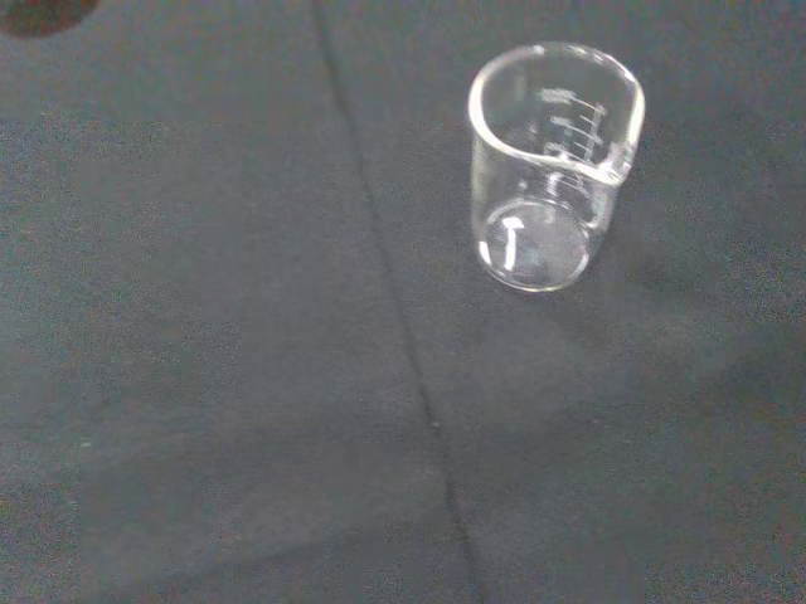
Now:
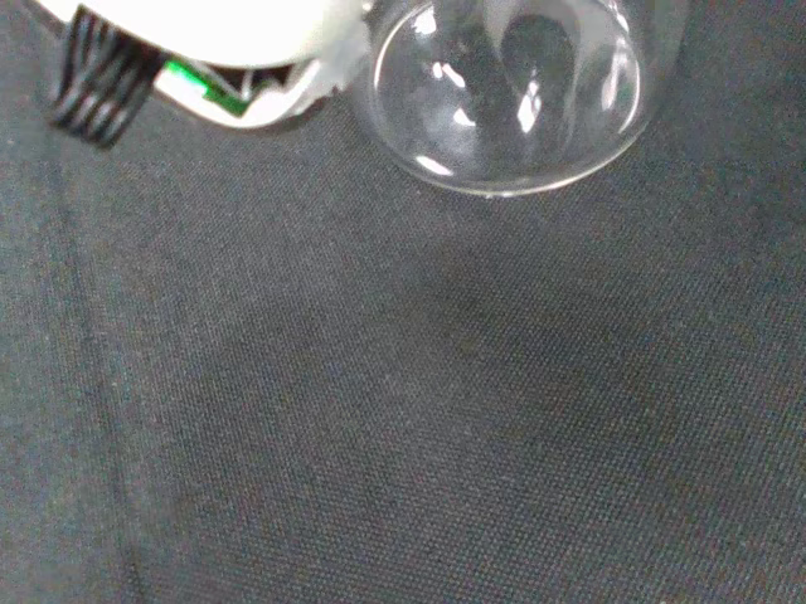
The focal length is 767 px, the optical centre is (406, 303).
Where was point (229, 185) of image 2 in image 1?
[461, 260]
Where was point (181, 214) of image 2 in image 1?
[441, 269]
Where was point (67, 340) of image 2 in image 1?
[397, 313]
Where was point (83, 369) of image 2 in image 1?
[404, 325]
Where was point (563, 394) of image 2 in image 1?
[589, 359]
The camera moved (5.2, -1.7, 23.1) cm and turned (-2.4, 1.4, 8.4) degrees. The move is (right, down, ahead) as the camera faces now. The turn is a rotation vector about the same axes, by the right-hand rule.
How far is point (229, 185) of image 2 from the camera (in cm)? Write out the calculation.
Same point in image 1: (461, 260)
Lens distortion: small
Corrected for the turn = (461, 260) rotated by (2.4, -1.4, -8.4) degrees = (433, 222)
Shift in x = 433 - 229 = 204 px
Pixels from centre = 433 - 406 = 27 px
Depth = (focal length * move right - pixels from centre * move ahead) / shift = (767 * 5.2 - 27 * 23.1) / 204 = (3988.4 - 623.7) / 204 = 3364.7 / 204 = 16.5 cm
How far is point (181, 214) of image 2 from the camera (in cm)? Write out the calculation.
Same point in image 1: (441, 269)
Lens distortion: small
Corrected for the turn = (441, 269) rotated by (2.4, -1.4, -8.4) degrees = (415, 233)
Shift in x = 415 - 181 = 234 px
Pixels from centre = 415 - 406 = 9 px
Depth = (focal length * move right - pixels from centre * move ahead) / shift = (767 * 5.2 - 9 * 23.1) / 234 = (3988.4 - 207.9) / 234 = 3780.5 / 234 = 16.2 cm
